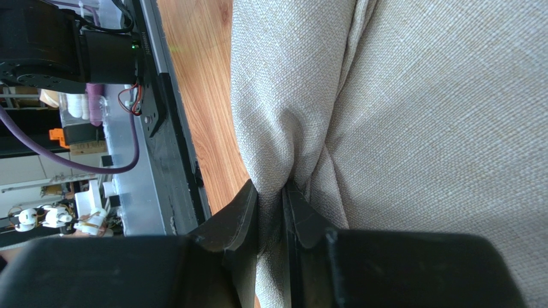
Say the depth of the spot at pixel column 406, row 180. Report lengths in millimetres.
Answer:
Close to 103 millimetres.
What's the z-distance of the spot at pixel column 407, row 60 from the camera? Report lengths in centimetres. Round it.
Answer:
10 centimetres.
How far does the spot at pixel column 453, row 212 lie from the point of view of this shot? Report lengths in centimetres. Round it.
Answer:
Around 9 centimetres.
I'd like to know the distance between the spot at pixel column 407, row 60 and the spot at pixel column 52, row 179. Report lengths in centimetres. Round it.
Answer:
They're about 415 centimetres apart.
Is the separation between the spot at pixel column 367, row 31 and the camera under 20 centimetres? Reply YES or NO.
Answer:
YES
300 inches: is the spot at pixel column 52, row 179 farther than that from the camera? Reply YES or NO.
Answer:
NO
